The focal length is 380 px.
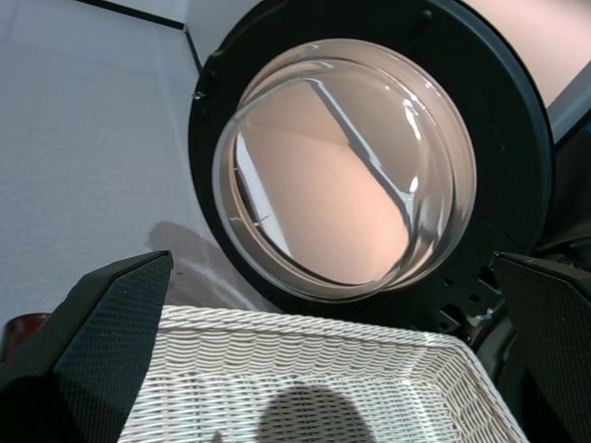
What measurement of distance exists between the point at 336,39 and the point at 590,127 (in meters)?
0.25

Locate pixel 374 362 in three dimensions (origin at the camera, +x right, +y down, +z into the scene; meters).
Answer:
(0.082, 0.147, 0.390)

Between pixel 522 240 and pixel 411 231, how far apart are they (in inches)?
4.00

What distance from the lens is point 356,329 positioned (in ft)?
1.21

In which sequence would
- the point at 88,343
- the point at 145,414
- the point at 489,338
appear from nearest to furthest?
the point at 88,343, the point at 145,414, the point at 489,338

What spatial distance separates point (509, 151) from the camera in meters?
0.33

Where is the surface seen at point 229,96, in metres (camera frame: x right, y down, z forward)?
(-0.081, -0.154, 0.467)

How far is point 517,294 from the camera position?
0.10 meters

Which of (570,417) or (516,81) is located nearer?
(570,417)

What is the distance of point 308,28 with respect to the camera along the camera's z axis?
14.44 inches

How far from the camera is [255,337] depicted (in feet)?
1.05

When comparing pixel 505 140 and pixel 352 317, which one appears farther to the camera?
pixel 352 317

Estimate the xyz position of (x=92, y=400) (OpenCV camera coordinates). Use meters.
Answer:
(-0.040, 0.035, 0.071)

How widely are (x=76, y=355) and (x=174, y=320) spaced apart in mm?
228

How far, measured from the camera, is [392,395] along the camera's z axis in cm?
38.8

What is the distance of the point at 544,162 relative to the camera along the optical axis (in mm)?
325

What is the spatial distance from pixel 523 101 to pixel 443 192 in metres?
0.10

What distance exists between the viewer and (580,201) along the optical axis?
351 millimetres

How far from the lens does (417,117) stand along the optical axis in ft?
1.12

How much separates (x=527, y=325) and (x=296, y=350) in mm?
276

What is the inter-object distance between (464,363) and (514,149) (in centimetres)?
22.9

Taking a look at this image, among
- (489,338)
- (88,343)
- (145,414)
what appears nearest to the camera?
(88,343)
